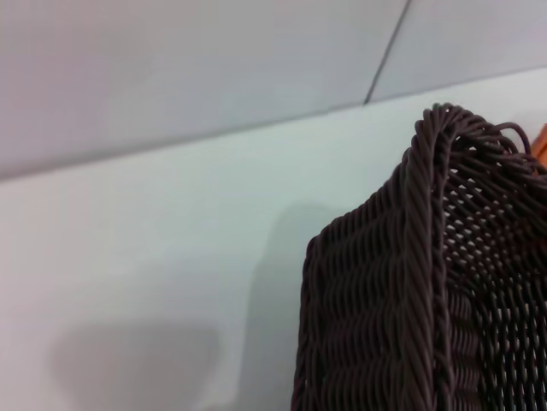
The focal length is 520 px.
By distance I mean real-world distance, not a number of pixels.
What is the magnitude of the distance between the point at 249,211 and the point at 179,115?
0.348 ft

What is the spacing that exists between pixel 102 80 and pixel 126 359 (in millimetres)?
203

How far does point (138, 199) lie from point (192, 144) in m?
0.067

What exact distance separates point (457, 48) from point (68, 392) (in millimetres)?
443

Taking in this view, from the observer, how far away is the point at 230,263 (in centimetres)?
38.4

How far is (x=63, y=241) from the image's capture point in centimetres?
37.2

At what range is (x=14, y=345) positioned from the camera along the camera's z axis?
331 mm

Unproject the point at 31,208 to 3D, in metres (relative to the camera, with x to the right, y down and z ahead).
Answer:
(-0.172, 0.000, 0.381)

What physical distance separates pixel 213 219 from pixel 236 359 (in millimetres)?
107

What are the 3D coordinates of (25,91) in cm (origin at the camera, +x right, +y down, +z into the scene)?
(-17.3, -8.3, 37.4)

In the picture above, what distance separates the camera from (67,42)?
35.5 cm

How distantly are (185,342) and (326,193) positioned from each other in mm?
165

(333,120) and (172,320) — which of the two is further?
(333,120)

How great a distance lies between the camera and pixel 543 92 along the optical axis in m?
0.554

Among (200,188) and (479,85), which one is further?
(479,85)

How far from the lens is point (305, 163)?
440mm

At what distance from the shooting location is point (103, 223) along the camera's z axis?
15.12 inches

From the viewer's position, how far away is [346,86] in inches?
19.49

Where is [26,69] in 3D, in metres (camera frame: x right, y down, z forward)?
(-0.165, -0.094, 0.359)

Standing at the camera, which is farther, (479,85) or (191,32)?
(479,85)

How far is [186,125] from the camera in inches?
17.30
